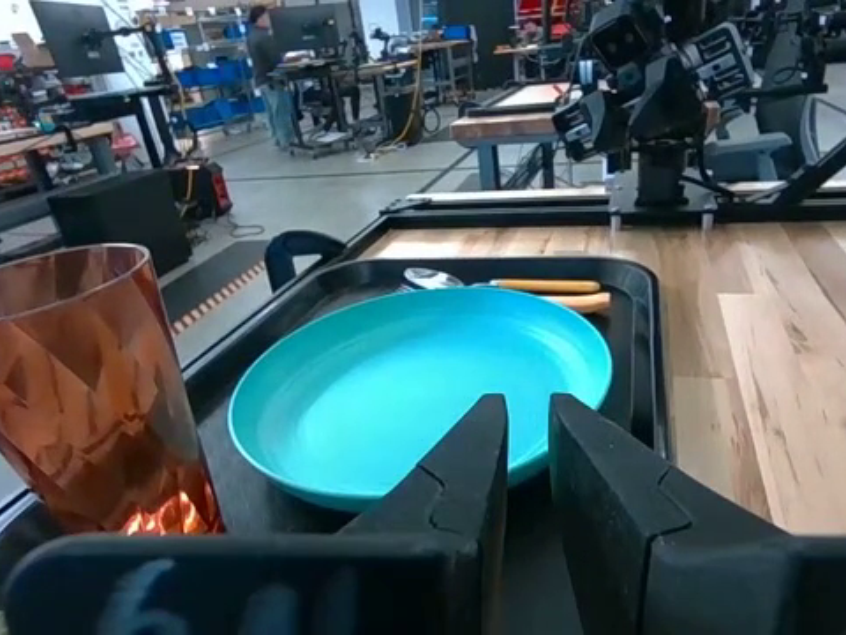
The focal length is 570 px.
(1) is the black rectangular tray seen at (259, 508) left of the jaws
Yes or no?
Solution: Yes
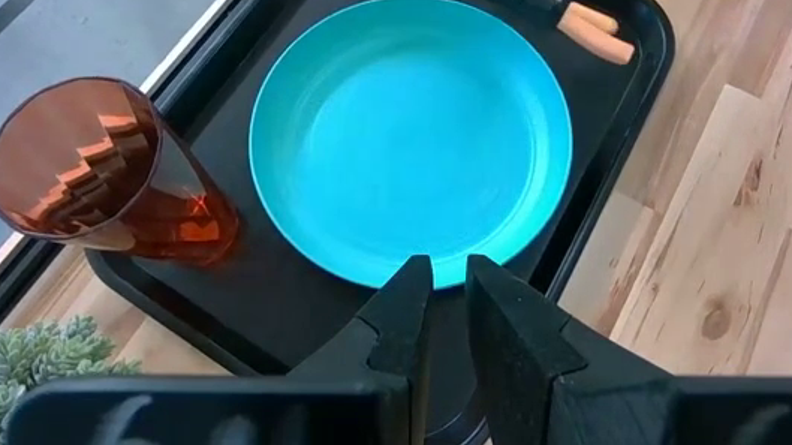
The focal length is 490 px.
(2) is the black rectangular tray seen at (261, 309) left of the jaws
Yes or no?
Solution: Yes
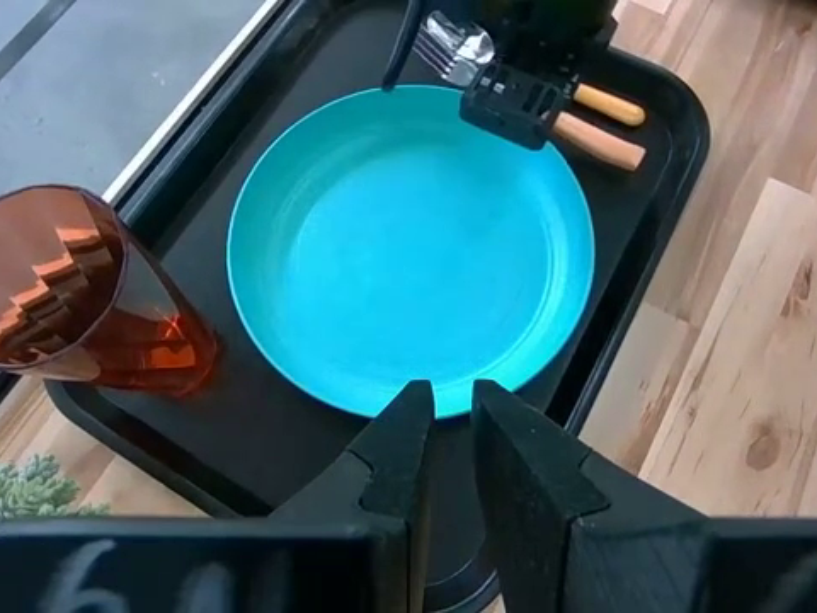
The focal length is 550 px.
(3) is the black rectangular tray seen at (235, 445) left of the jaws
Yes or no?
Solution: Yes
